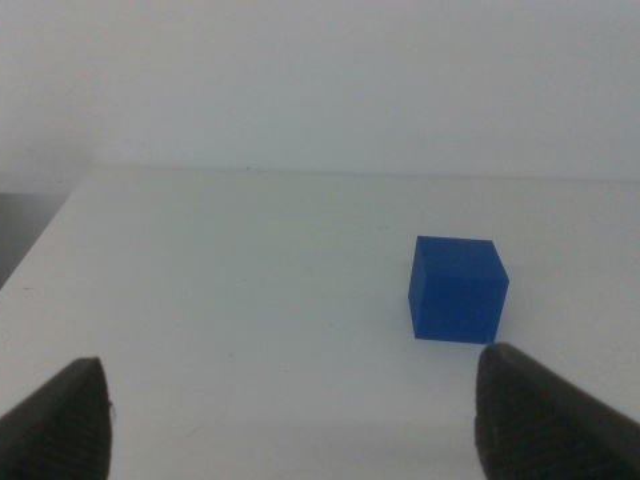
Operator: The spot at column 375, row 324 and the spot at column 303, row 62: which of them is farther from the lens?
Robot: spot at column 303, row 62
Operator: How far off is the spot at column 356, row 140 from whoever took this picture (metres)? Number only.
Robot: 0.612
Operator: Is the spot at column 436, row 51 more remote from the camera than the spot at column 616, row 375? (Y/N)
Robot: Y
